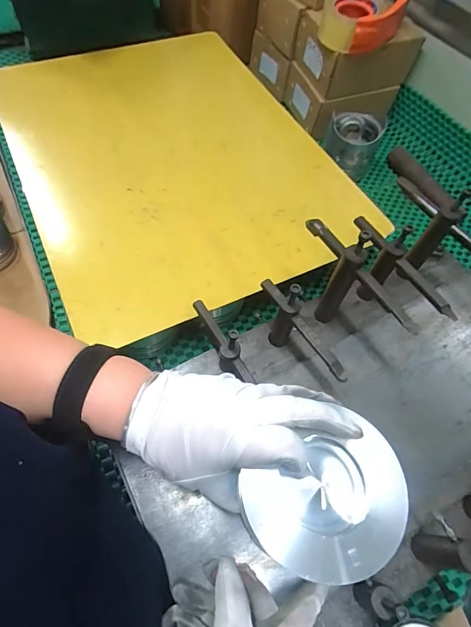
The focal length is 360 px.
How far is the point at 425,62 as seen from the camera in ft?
2.552

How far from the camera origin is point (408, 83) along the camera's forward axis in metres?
0.823

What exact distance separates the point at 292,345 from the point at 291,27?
74.8 centimetres

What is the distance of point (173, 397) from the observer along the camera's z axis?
270mm

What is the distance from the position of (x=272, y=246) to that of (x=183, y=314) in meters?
0.177

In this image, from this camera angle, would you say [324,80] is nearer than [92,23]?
Yes

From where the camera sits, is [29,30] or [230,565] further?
[29,30]

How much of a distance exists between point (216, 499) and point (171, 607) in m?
0.093

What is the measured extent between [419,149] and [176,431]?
89.3 cm

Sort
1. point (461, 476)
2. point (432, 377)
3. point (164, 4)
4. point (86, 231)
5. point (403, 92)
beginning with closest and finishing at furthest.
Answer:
point (461, 476), point (432, 377), point (86, 231), point (403, 92), point (164, 4)

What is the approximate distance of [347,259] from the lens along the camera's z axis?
338mm

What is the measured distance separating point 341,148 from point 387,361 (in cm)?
49.3

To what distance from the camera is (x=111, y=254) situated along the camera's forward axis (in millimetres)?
508

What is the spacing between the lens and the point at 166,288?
48.2cm

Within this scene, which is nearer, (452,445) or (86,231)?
(452,445)

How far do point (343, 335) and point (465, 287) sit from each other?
0.180 metres

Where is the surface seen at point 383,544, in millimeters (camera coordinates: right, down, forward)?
(92, 145, 226)

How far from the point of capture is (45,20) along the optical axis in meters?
0.847

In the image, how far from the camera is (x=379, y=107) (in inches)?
32.90

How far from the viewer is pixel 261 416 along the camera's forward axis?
251mm

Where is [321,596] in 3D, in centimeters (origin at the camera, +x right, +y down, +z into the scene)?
(6.4, 21.1, 26.6)

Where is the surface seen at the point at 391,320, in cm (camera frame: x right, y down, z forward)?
(18.2, 0.9, 42.8)

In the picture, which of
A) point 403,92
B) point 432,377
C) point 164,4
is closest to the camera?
point 432,377
